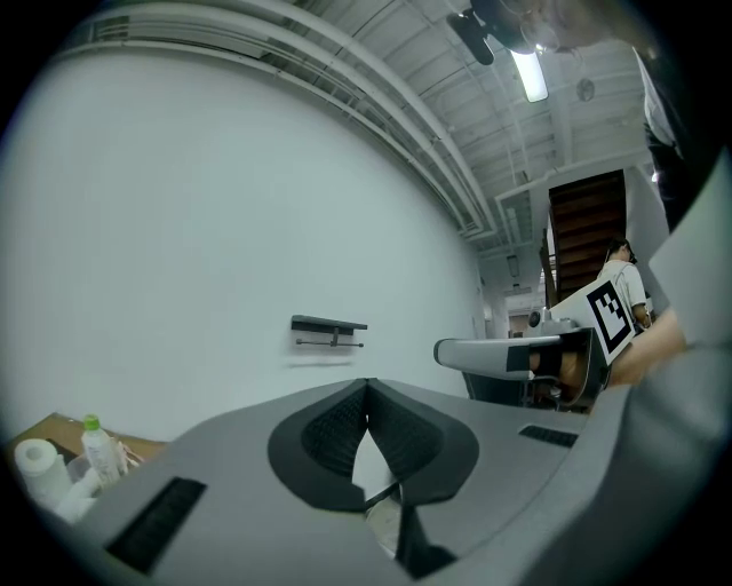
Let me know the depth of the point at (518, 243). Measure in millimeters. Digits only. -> 2353
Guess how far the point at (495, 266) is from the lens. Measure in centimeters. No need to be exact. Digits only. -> 321
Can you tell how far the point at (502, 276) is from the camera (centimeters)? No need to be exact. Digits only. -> 357
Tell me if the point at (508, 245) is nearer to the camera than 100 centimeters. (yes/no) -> No.
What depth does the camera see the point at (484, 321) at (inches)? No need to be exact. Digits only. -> 95
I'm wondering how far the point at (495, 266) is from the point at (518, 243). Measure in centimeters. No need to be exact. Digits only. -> 92
